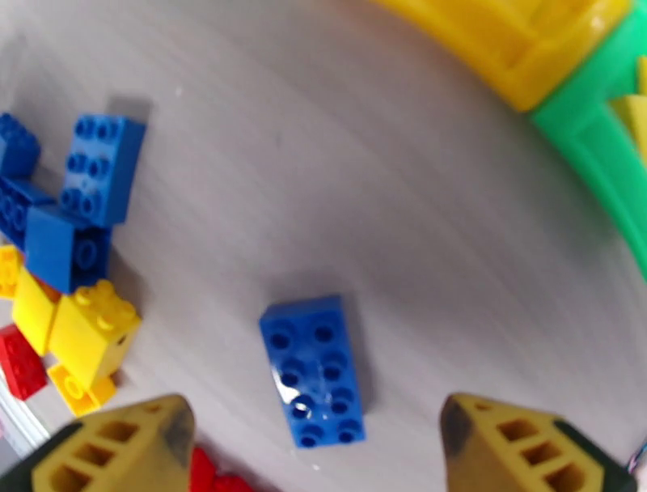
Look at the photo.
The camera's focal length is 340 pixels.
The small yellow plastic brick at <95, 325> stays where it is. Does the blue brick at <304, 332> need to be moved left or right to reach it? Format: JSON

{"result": "left"}

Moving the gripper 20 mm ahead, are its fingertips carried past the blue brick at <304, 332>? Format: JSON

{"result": false}

